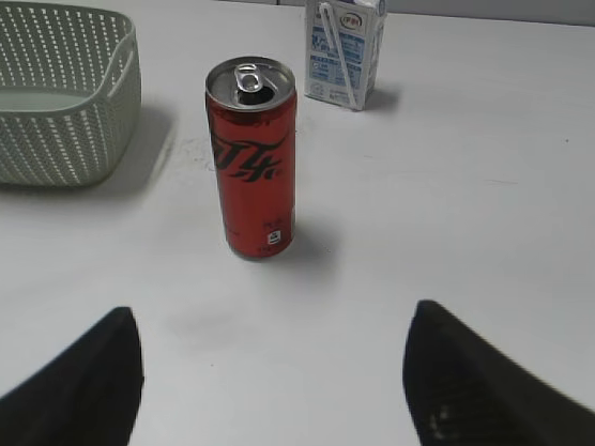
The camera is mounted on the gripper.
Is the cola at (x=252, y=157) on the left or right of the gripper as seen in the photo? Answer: left
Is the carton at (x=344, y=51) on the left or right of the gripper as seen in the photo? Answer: right
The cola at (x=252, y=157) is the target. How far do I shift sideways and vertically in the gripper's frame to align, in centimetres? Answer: left by 1.1 and down by 2.1
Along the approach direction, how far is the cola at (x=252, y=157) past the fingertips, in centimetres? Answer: 23.4
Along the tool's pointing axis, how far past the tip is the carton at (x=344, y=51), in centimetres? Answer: 42.6
